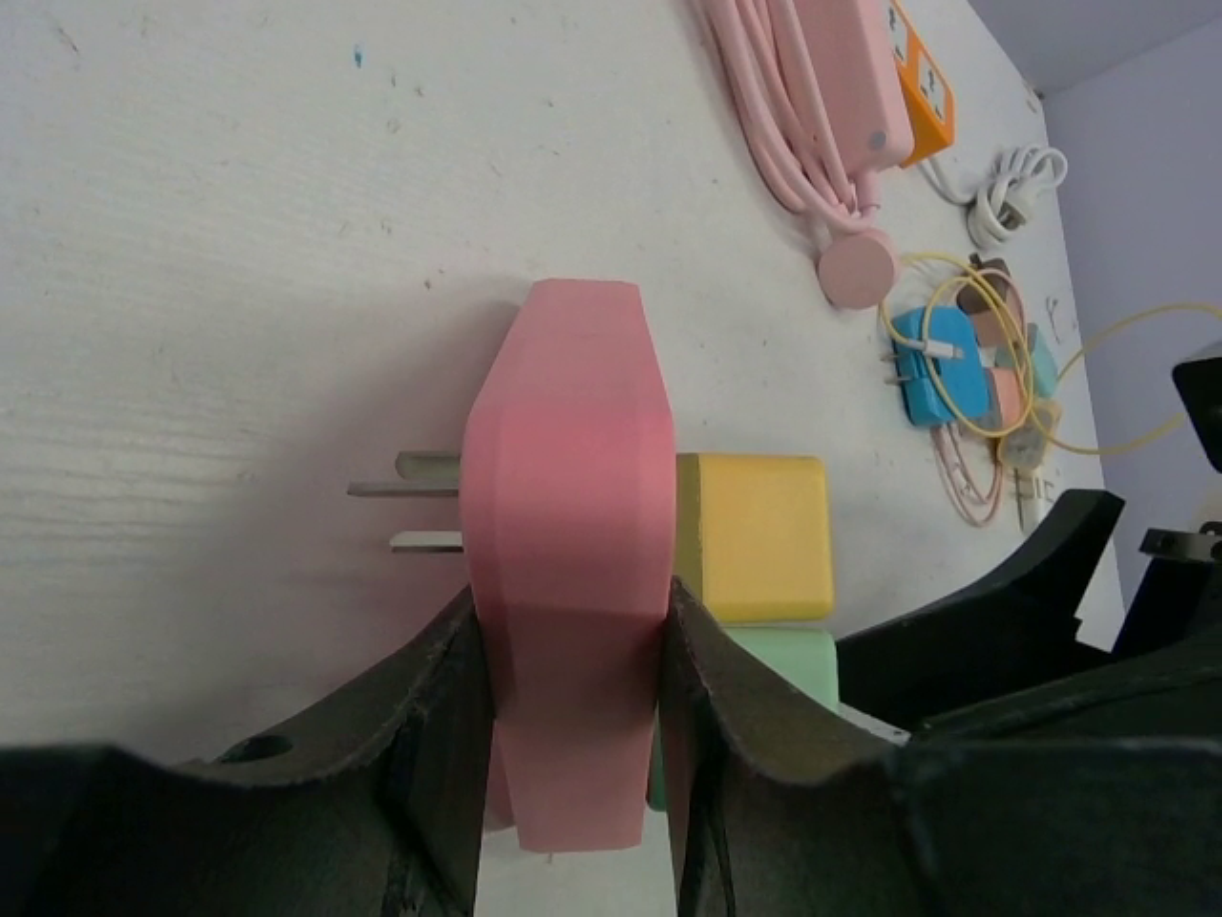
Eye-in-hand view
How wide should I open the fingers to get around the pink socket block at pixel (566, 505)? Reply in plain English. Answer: The width across the pink socket block at pixel (566, 505) works out to 2.9 cm.
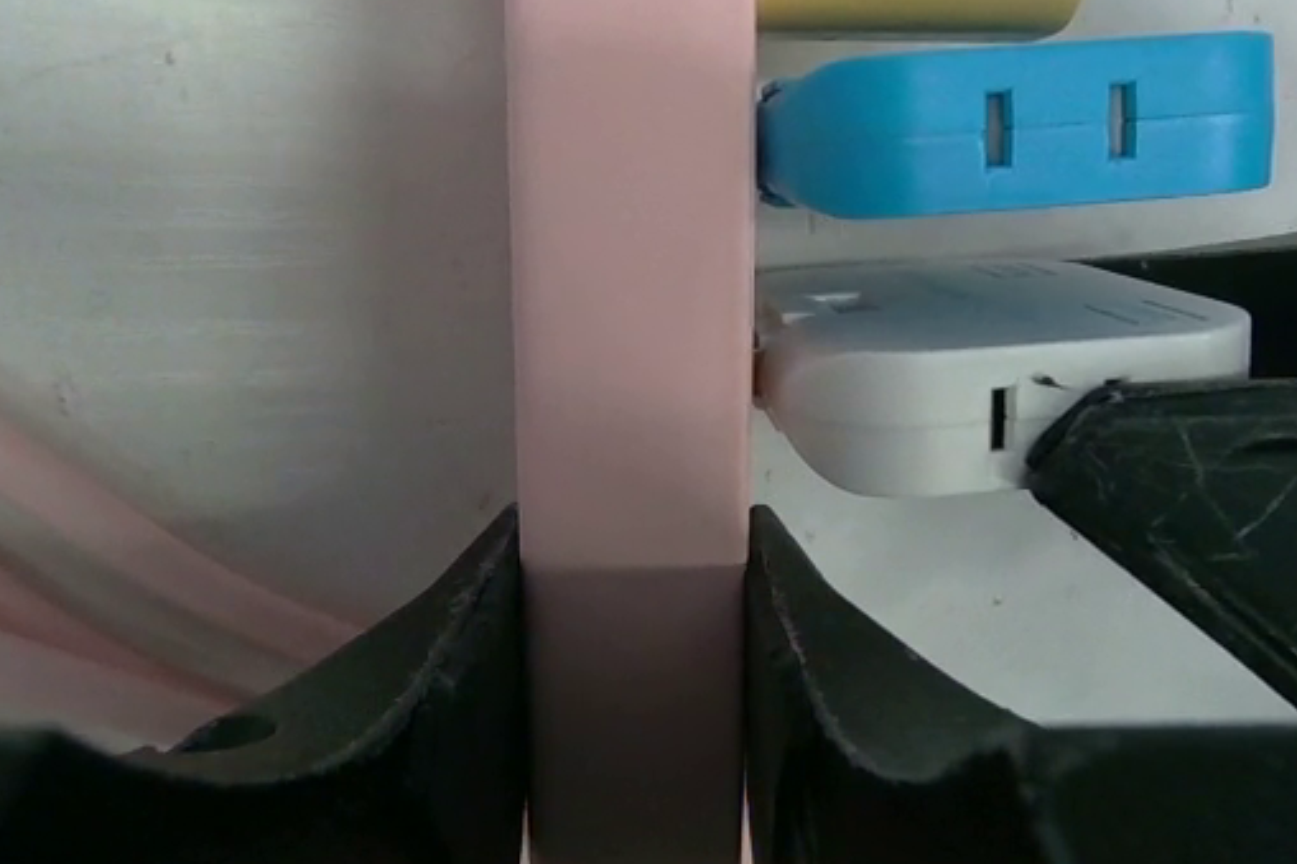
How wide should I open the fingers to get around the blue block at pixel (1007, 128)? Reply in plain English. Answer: The width across the blue block at pixel (1007, 128) works out to 1.5 cm.
